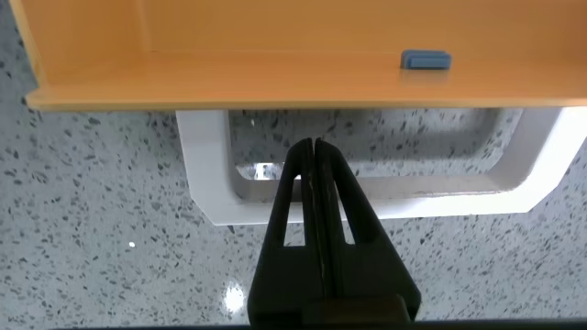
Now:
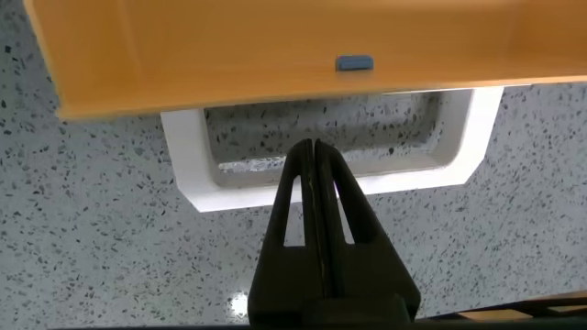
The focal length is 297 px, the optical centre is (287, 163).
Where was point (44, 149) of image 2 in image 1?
[56, 200]
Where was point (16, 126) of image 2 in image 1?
[27, 176]
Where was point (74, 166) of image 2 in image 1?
[87, 217]
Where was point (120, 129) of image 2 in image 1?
[138, 184]
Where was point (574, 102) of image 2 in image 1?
out of view
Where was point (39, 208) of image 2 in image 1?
[47, 255]
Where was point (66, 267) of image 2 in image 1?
[71, 311]
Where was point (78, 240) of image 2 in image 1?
[85, 287]
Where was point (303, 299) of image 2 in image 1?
on the gripper
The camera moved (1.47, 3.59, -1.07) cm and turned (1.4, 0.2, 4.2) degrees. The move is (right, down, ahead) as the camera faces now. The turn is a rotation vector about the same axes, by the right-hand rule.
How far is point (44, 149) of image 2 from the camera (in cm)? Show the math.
Same point in image 1: (56, 200)
Lens distortion: small
Without the rotation = (56, 200) rotated by (-1.4, -0.2, -4.2) degrees = (57, 224)
Parallax in y = 224 - 149 = 75 px
Pixels from centre = 224 - 163 = 61 px
Depth = (focal length * move down - pixels from centre * move ahead) / parallax = (297 * 3.59 - 61 * (-1.07)) / 75 = (1066.23 - (-65.27)) / 75 = 1131.5 / 75 = 15.1 cm
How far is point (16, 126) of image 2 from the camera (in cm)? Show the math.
Same point in image 1: (27, 176)
Lens distortion: small
Without the rotation = (27, 176) rotated by (-1.4, -0.2, -4.2) degrees = (27, 202)
Parallax in y = 202 - 126 = 76 px
Pixels from centre = 202 - 163 = 39 px
Depth = (focal length * move down - pixels from centre * move ahead) / parallax = (297 * 3.59 - 39 * (-1.07)) / 76 = (1066.23 - (-41.73)) / 76 = 1107.96 / 76 = 14.6 cm
